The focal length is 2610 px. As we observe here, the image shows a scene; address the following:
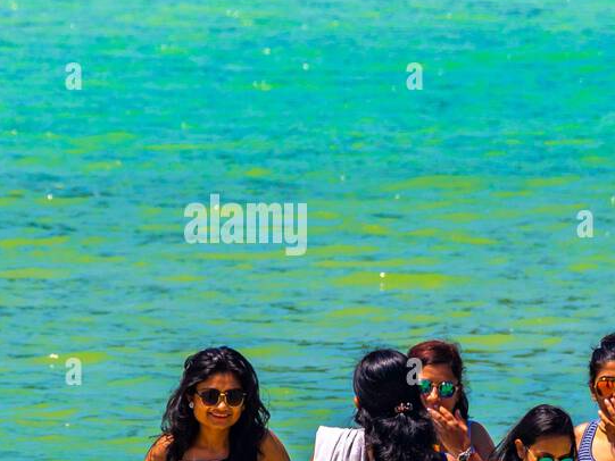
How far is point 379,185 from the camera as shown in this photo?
2683cm

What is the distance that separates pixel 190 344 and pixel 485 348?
219 centimetres

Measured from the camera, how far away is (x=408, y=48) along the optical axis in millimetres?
37098

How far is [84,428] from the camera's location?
608 inches

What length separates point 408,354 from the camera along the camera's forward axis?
282 inches

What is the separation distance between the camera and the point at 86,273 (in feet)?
69.9

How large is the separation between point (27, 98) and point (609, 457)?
26.4 metres

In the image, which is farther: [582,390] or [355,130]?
[355,130]

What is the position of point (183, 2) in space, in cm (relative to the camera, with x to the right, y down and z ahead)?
(-197, -362, 4160)

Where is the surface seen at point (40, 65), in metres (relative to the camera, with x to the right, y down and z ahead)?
(-3.64, -2.26, 35.63)

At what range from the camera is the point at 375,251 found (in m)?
22.3

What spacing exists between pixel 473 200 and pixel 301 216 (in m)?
1.98

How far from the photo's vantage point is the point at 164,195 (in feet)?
85.5

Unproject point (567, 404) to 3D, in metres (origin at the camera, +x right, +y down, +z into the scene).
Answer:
(1.55, 1.04, 15.63)

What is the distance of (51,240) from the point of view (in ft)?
75.1

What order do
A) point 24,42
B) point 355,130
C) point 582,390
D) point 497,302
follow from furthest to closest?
1. point 24,42
2. point 355,130
3. point 497,302
4. point 582,390

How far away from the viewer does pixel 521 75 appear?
35027mm

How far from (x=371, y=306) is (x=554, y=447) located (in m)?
12.7

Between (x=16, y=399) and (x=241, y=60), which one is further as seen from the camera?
(x=241, y=60)

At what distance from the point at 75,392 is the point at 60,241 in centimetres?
639

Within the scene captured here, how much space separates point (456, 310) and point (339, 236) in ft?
12.0

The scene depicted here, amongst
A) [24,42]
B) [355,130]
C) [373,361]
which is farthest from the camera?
[24,42]

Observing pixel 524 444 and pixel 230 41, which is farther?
pixel 230 41
